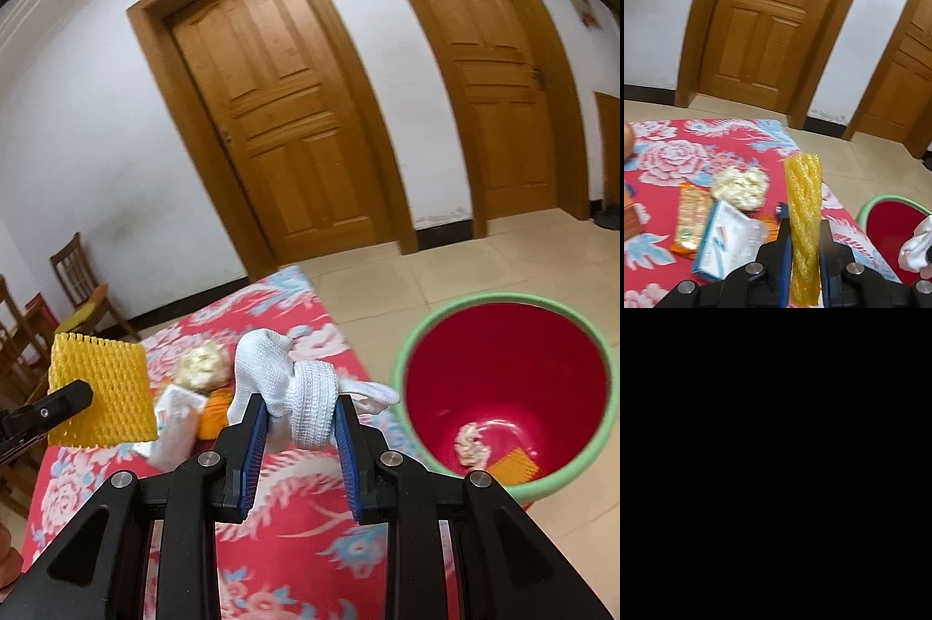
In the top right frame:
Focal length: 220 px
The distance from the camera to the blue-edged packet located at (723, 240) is 20.3 cm.
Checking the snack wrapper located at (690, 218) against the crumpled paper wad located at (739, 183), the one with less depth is the snack wrapper.
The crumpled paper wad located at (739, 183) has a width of 6.9 cm.
